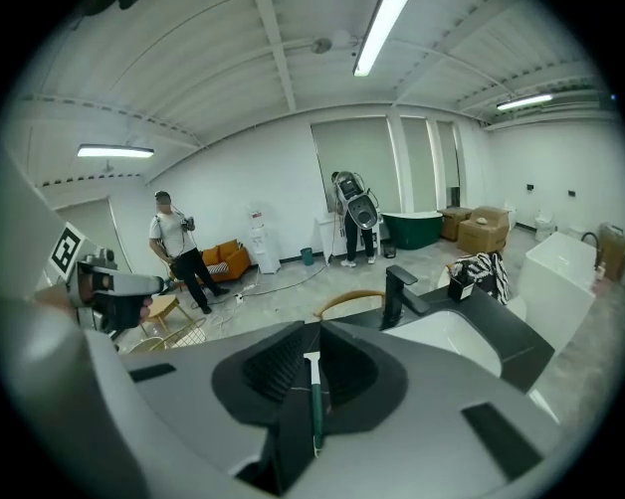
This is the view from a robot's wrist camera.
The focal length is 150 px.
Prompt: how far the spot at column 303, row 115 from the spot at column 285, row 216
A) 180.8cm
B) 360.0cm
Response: A

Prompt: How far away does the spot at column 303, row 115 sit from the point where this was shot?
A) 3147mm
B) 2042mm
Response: B

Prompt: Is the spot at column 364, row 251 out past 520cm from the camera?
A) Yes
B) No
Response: B

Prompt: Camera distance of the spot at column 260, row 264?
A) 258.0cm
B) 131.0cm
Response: A

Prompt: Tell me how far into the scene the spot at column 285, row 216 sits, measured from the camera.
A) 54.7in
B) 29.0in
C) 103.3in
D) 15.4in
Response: C

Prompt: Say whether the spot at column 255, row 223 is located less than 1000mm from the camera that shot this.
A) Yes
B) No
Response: B

